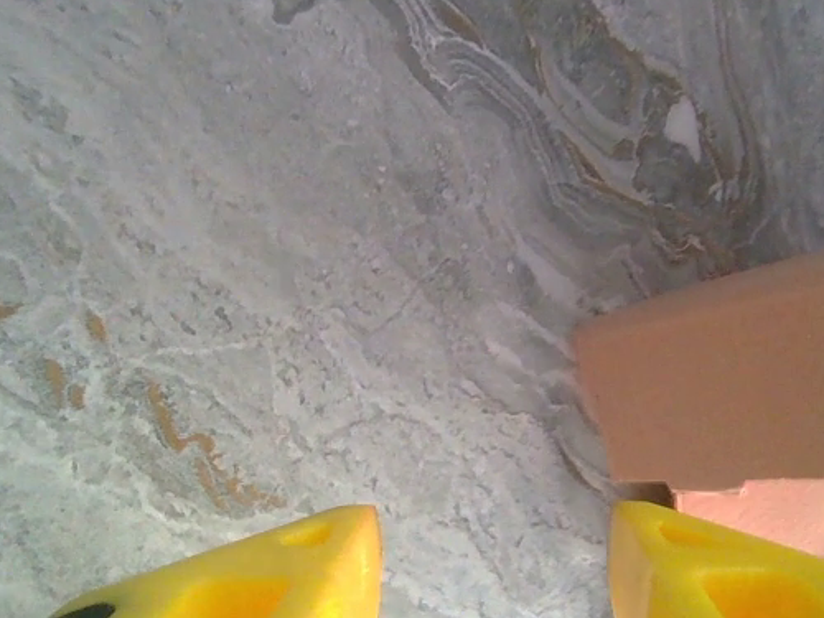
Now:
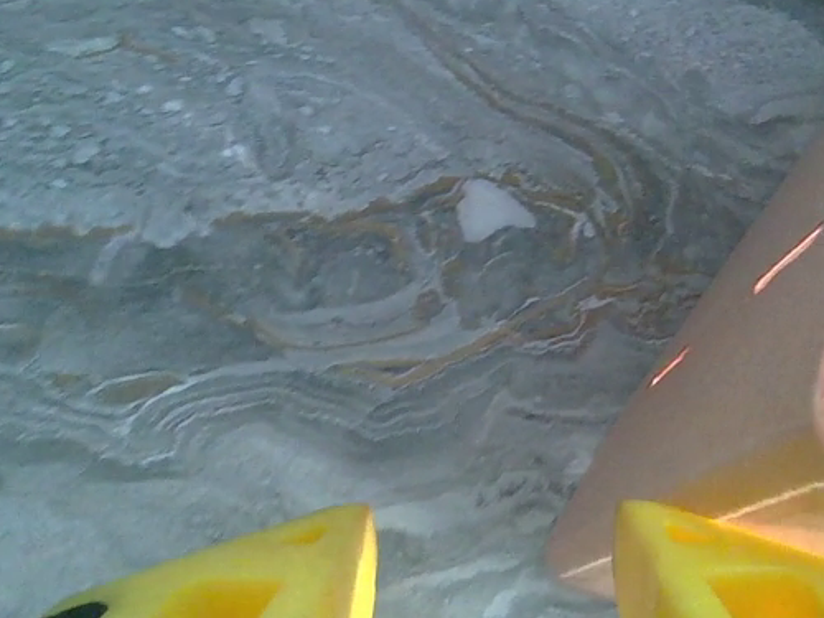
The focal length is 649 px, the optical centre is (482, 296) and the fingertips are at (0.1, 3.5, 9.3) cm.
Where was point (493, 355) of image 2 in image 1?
[636, 218]
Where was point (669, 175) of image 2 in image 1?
[769, 208]
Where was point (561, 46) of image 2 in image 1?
[769, 67]
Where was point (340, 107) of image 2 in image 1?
out of view
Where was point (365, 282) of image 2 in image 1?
[604, 97]
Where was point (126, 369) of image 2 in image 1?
[457, 2]
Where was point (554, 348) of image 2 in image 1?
[664, 248]
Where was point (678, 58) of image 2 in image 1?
[811, 142]
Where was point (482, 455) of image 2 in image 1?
[595, 273]
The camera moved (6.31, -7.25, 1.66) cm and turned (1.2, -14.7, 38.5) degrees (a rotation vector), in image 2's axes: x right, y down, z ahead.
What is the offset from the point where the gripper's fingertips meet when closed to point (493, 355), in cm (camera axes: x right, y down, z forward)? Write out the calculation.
In image 1: (636, 218)
Lens distortion: small
With the camera's turn undone = (636, 218) rotated by (-1.2, 14.7, -38.5) degrees = (725, 83)
Disparity in y = 83 − 355 = -272 px
Pixels from centre = 83 − 296 = -213 px
Depth = (focal length × move down − pixels from centre × move ahead) ÷ disparity = (649 × (-7.25) − (-213) × 1.66) ÷ (-272) = (-4705.25 − (-353.58)) ÷ (-272) = -4351.67 ÷ (-272) = 16.0 cm
Right of the camera = (x − centre x) × depth ÷ focal length = (493 − 482) × 16.0 ÷ 649 = 0.3 cm
Down from the camera = (y − centre y) × depth ÷ focal length = (355 − 296) × 16.0 ÷ 649 = 1.5 cm
From the fingertips = (right, down, depth) − fingertips = (0.3, 1.5, 16.0) − (0.1, 3.5, 9.3) = (0.2, -2.0, 6.7) cm
If I closed now, would that point be between the fingertips? no
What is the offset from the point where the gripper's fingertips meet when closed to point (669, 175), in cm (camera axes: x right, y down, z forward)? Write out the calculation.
In image 1: (769, 208)
Lens distortion: small
With the camera's turn undone = (769, 208) rotated by (-1.2, 14.7, -38.5) degrees = (844, -30)
Disparity in y = -30 − 175 = -205 px
Pixels from centre = -30 − 296 = -326 px
Depth = (focal length × move down − pixels from centre × move ahead) ÷ disparity = (649 × (-7.25) − (-326) × 1.66) ÷ (-205) = (-4705.25 − (-541.16)) ÷ (-205) = -4164.09 ÷ (-205) = 20.3 cm
Right of the camera = (x − centre x) × depth ÷ focal length = (669 − 482) × 20.3 ÷ 649 = 5.8 cm
Down from the camera = (y − centre y) × depth ÷ focal length = (175 − 296) × 20.3 ÷ 649 = -3.8 cm
From the fingertips = (right, down, depth) − fingertips = (5.8, -3.8, 20.3) − (0.1, 3.5, 9.3) = (5.7, -7.3, 11.0) cm
If I closed now, would that point be between the fingertips? no
